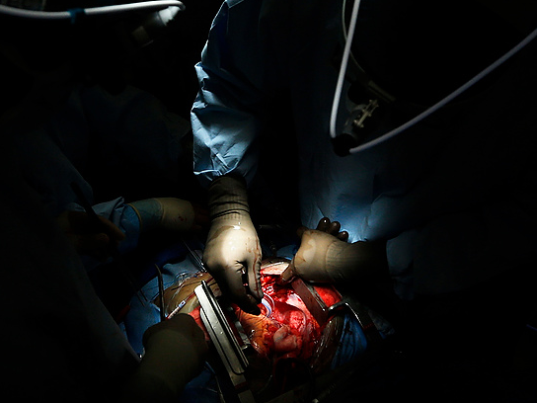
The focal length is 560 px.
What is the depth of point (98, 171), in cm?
95.3
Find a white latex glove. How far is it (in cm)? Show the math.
Location: (233, 244)
Endpoints: (222, 176), (245, 310)
Apparent size = sqrt((245 - 222)^2 + (310 - 176)^2) = 136 px
Physical size: about 17.0 cm
Depth = focal length * physical size / apparent size = 560 * 17.0 / 136 = 70.0 cm
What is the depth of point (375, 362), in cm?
61.9
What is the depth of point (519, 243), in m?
0.571
